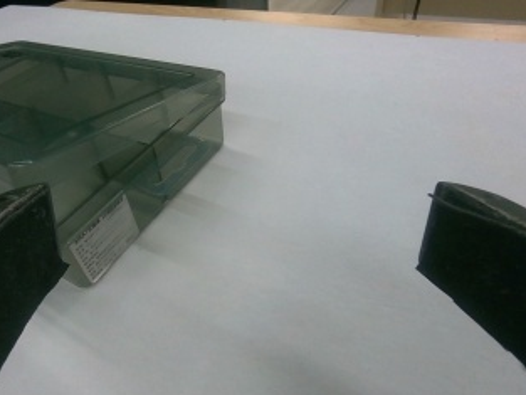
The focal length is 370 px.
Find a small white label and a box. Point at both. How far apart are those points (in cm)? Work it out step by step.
Small white label: at (110, 232), depth ~ 16.7 cm
Box: at (73, 105), depth ~ 21.6 cm
Gap in the image plane ~ 8.0 cm
Depth gap = 21.6 - 16.7 = 4.9 cm
Distance = sqrt(gap in the image plane**2 + depth gap**2) = sqrt(8.0**2 + 4.9**2) = 9.4 cm
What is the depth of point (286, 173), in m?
0.215
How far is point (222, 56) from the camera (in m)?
0.347
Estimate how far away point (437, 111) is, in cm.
24.2
